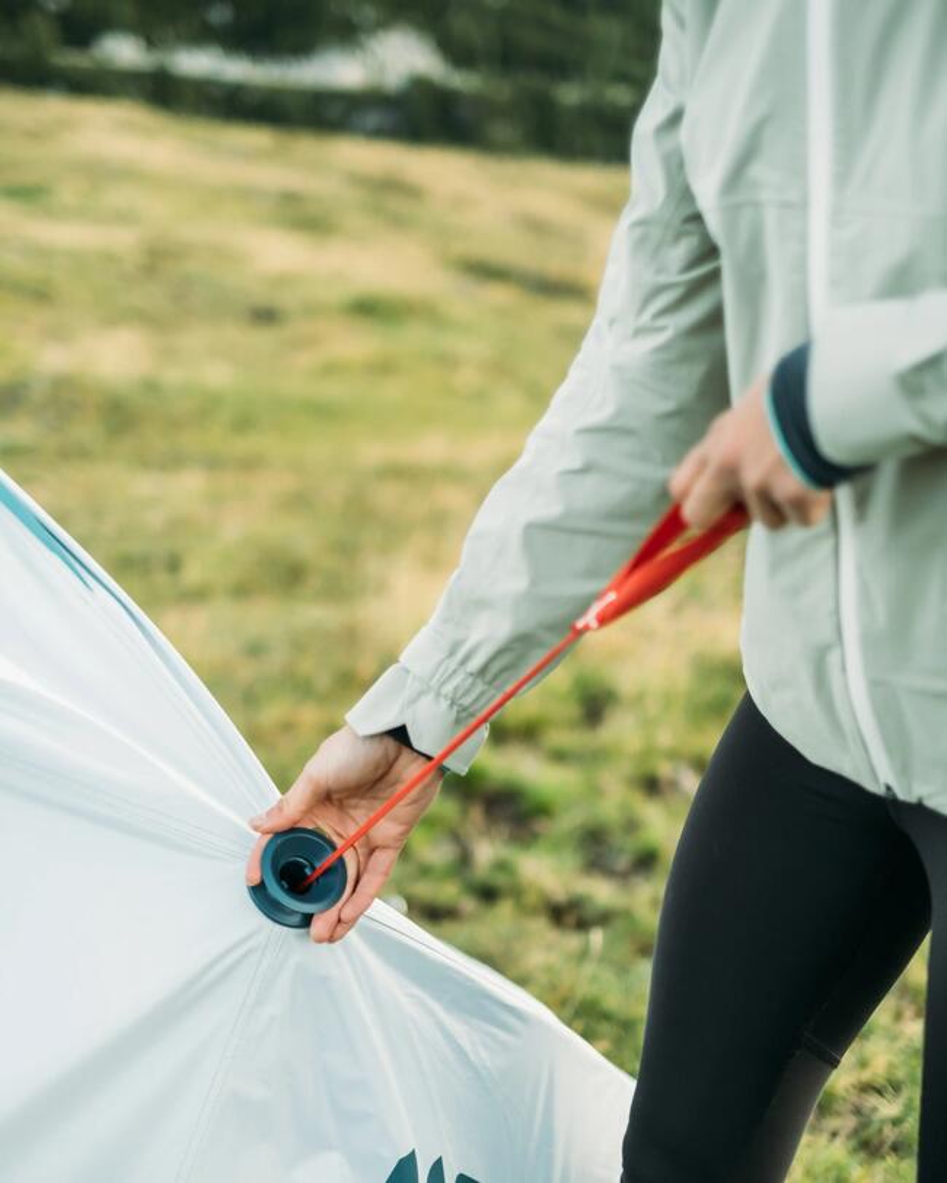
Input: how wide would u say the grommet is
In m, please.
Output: 0.06m
